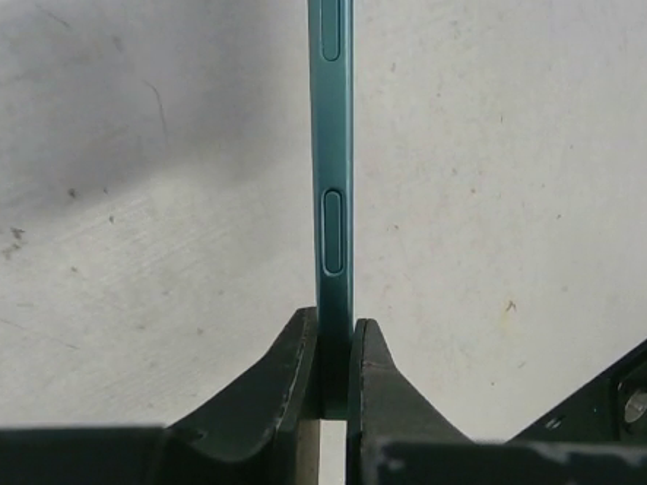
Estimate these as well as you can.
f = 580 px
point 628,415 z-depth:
0.430 meters.
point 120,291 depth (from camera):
0.237 meters.
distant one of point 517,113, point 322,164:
Point 517,113.
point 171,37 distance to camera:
0.216 meters.
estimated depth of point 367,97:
0.258 meters.
